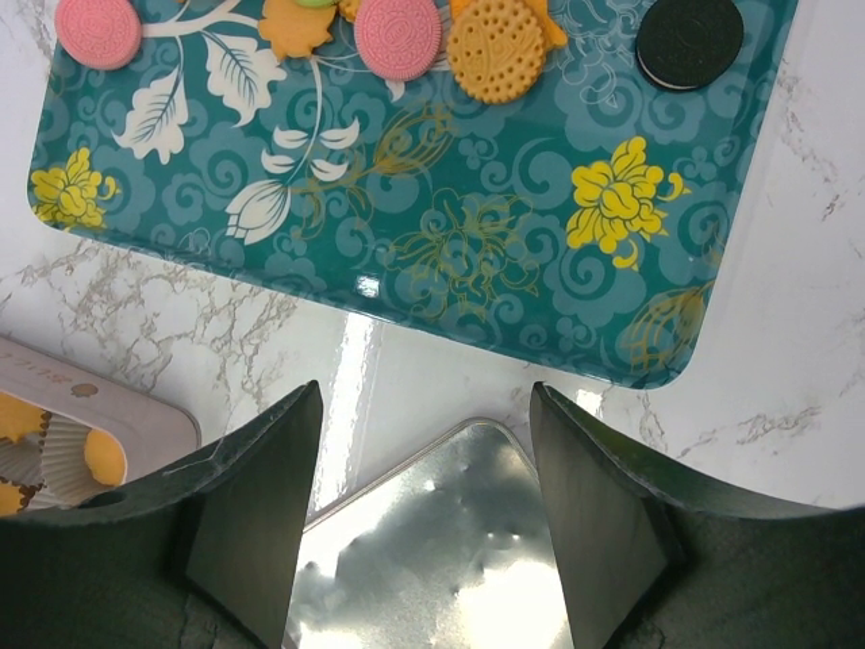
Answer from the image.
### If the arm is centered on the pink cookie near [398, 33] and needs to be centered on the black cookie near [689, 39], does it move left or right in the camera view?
Right.

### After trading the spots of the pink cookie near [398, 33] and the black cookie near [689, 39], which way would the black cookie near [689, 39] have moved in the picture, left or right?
Left.

